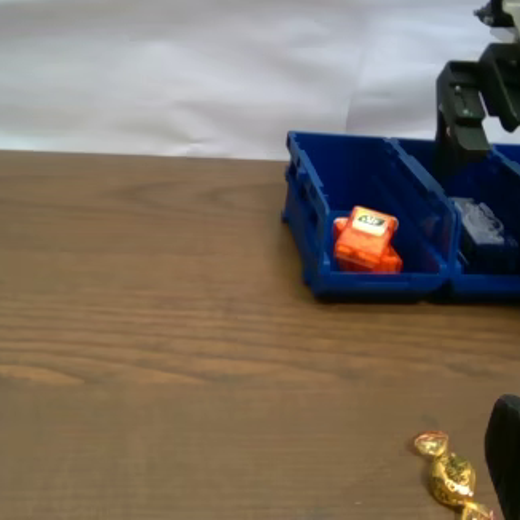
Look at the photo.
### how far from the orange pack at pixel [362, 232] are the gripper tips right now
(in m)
0.330

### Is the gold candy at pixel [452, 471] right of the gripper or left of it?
right

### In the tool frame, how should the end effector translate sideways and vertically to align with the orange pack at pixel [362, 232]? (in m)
0.087 to the right; 0.106 down

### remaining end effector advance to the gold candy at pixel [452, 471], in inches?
4.9

